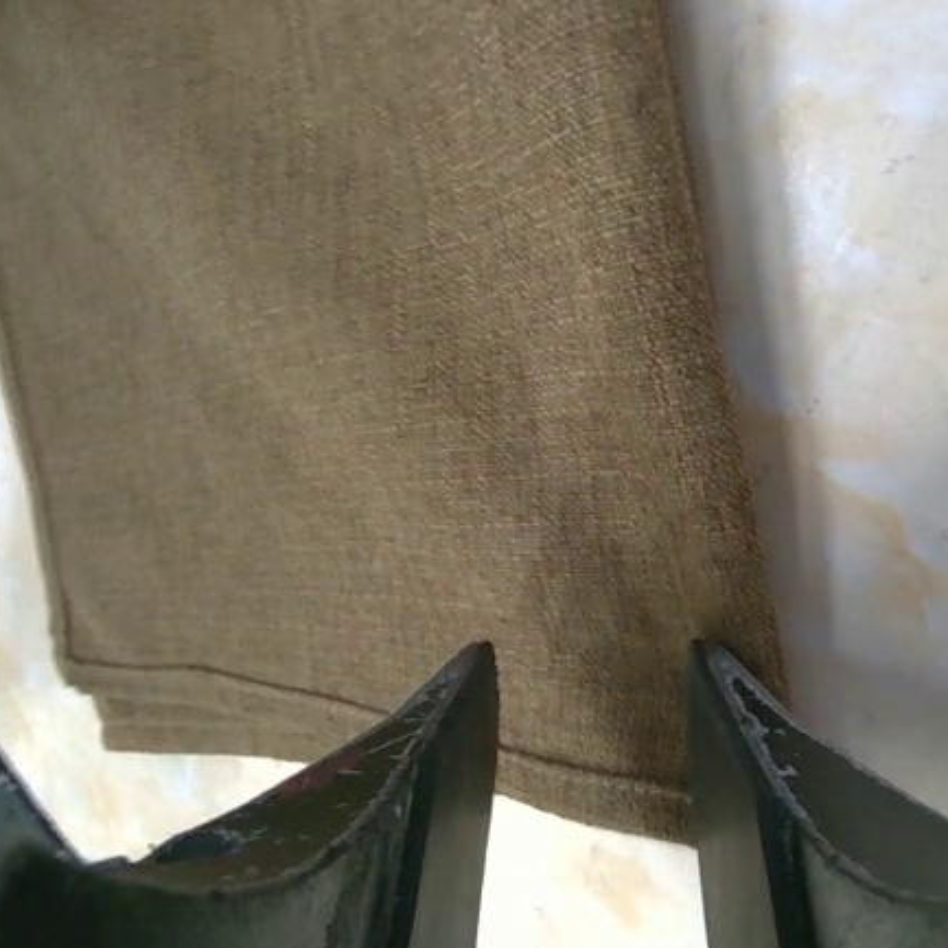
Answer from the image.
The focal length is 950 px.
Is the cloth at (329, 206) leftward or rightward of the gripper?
Left.
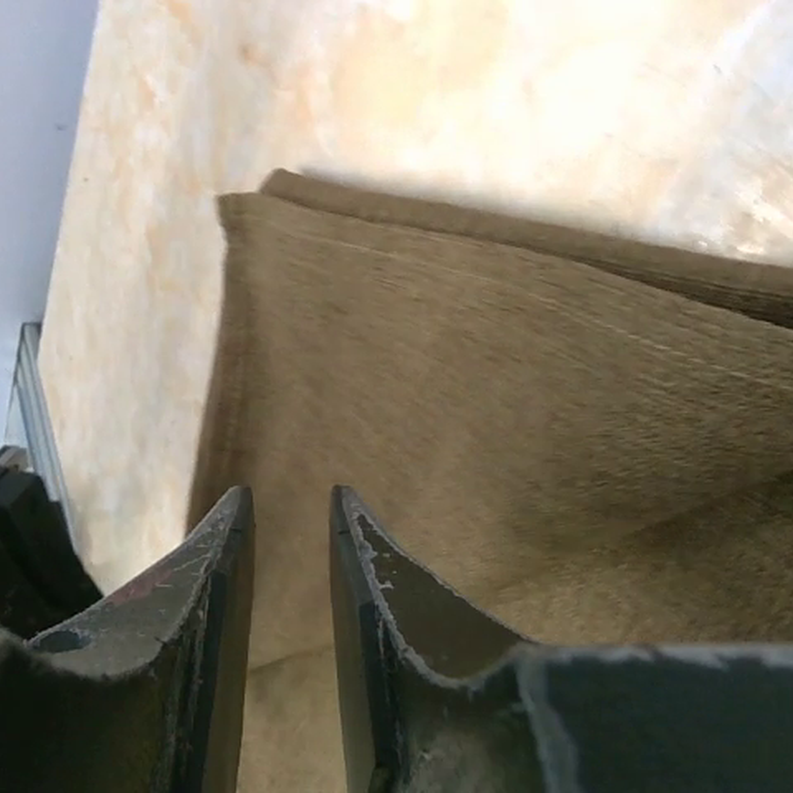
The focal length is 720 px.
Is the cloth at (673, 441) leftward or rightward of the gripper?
Right.
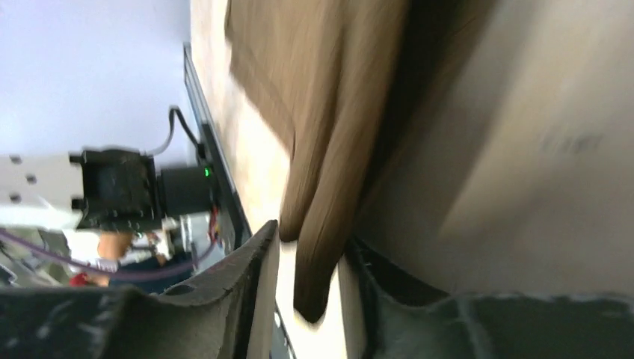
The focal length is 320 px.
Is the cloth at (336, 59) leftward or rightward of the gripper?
Right.
